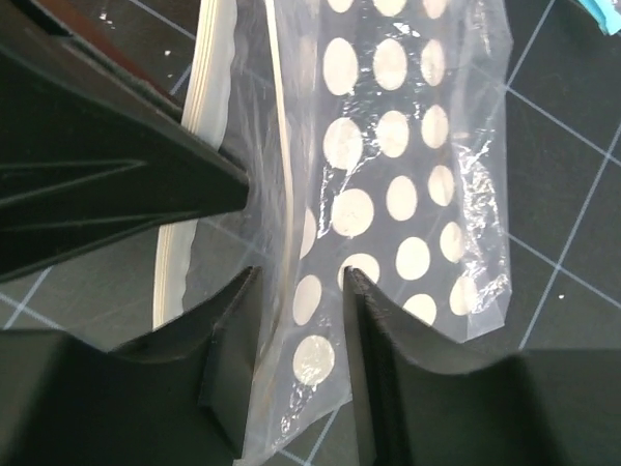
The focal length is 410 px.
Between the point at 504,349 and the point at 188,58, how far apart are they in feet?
1.04

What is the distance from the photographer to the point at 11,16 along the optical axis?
71 millimetres

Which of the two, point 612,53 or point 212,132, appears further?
point 612,53

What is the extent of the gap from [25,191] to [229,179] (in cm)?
5.0

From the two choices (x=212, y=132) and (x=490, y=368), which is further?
(x=212, y=132)

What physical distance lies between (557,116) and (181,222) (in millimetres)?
331

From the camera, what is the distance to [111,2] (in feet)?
0.94

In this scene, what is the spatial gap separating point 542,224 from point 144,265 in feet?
0.99

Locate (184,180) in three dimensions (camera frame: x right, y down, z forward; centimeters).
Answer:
(-3.5, -1.5, 11.2)

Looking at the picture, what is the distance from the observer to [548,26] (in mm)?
343

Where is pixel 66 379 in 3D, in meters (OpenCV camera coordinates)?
(-0.022, 0.013, 0.036)

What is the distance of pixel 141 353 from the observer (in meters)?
0.07

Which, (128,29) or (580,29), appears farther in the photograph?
(580,29)

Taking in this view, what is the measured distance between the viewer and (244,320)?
0.11 meters

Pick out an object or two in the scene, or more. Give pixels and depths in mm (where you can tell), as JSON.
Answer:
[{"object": "dotted film", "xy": [390, 139]}, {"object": "zipper", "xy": [208, 87], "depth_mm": 107}]

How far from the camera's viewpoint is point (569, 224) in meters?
0.33

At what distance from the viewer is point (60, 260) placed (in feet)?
0.35

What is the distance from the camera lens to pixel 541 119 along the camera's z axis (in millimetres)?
331
